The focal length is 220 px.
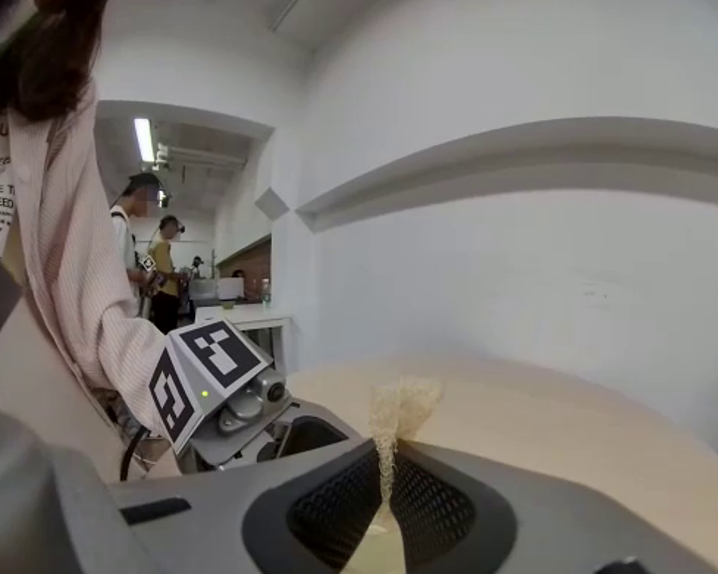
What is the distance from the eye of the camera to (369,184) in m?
0.991

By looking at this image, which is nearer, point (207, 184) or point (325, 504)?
point (325, 504)

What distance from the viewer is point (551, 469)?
0.167m

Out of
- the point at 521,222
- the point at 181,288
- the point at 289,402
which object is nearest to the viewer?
the point at 289,402

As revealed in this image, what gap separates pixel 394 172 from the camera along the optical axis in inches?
33.91

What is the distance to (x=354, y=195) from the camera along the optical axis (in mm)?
1135

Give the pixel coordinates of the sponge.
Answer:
(401, 401)

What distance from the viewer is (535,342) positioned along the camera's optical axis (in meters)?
0.517

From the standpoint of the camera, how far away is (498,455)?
0.216 metres

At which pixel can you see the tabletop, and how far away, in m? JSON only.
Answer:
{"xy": [577, 429], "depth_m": 0.226}

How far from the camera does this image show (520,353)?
54.5cm

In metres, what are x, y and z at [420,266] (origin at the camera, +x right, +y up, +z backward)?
(0.236, 0.083, -0.840)

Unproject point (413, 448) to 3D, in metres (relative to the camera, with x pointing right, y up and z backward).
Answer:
(0.023, -0.073, -0.083)

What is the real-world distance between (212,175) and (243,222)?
5.907 ft

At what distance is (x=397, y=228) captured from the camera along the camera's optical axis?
0.936 meters

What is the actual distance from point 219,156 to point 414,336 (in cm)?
329.5

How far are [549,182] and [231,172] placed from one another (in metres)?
4.143

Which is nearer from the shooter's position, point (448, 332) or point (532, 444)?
point (532, 444)

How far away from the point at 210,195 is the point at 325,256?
381.7 centimetres
